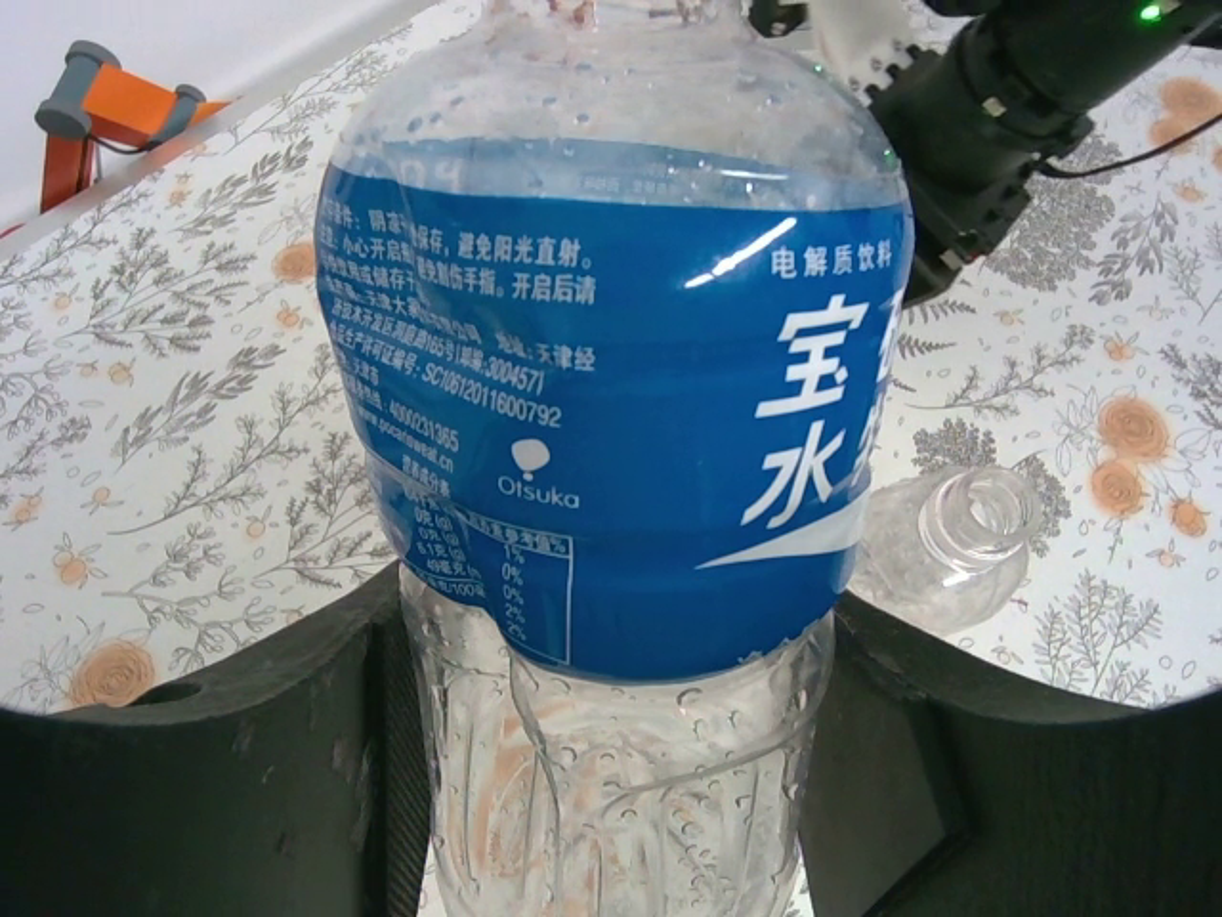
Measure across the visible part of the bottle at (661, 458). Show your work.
Actual size ≈ 5.1 cm
Endpoints: (369, 458), (863, 458)
Size in the image = 863 - 369 = 494 px
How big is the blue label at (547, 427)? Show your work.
Actual size ≈ 5.3 cm
Endpoints: (354, 414), (867, 449)
Size in the image = sqrt((867 - 354)^2 + (449 - 414)^2) = 514 px
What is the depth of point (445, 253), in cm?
6.0
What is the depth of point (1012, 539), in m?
0.239
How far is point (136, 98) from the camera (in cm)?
50.0
